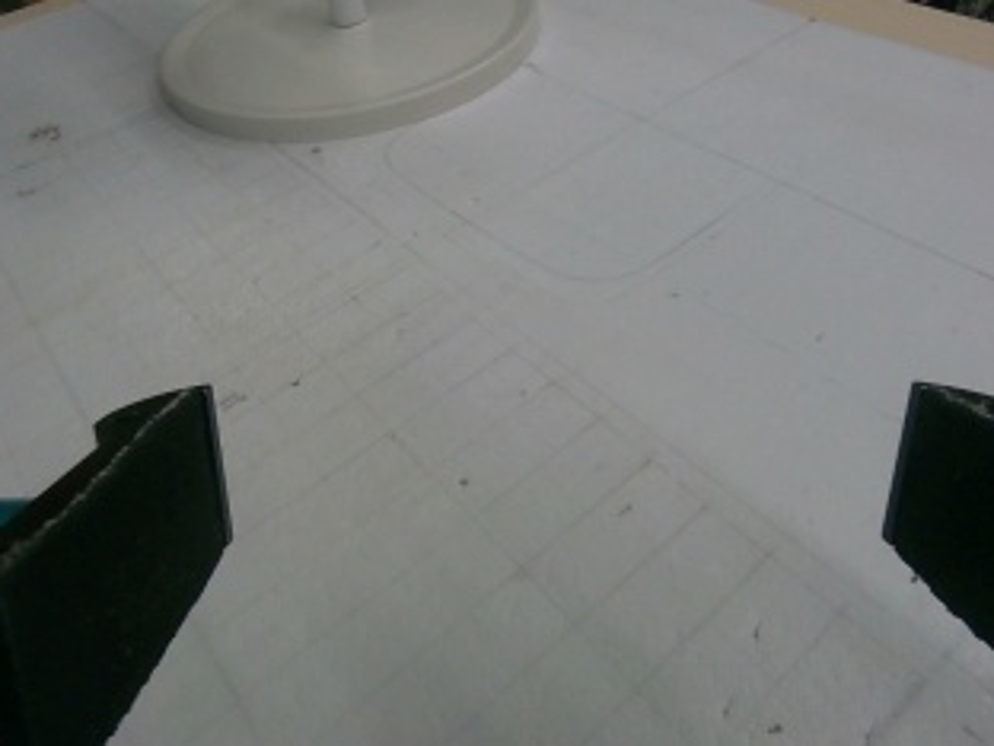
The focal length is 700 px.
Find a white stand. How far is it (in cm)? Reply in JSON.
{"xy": [281, 71], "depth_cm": 34.9}
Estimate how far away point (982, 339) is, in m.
0.208
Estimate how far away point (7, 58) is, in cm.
42.9
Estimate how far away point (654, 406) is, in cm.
20.4
